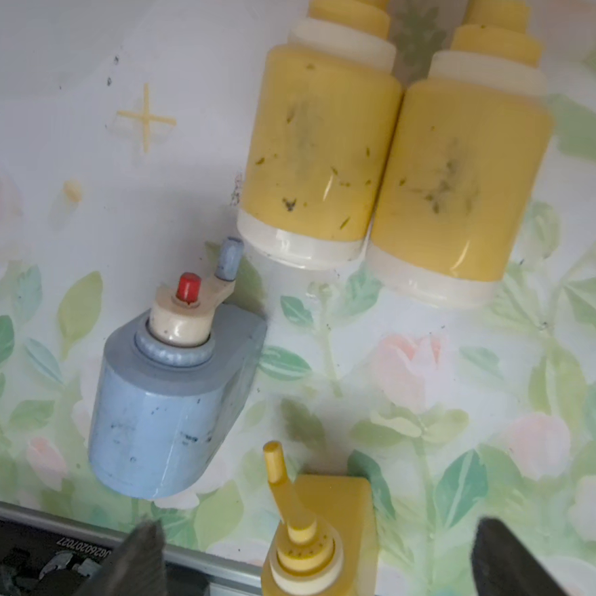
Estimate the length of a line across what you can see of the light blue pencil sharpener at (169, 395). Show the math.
Actual span ~ 9.3 cm
Opposite edges: (142, 498), (201, 280)
Apparent span = sqrt((201 - 142)**2 + (498 - 280)**2) = 226 px
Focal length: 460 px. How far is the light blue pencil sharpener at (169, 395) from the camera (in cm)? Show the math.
Depth = focal length * actual span / apparent span = 460 * 9.3 / 226 = 18.9 cm
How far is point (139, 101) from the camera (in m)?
0.23
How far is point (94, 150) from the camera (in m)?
0.25
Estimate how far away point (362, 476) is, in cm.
27.6
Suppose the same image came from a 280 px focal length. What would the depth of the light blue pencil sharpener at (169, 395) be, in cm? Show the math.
Depth = focal length * actual span / apparent span = 280 * 9.3 / 226 = 11.5 cm
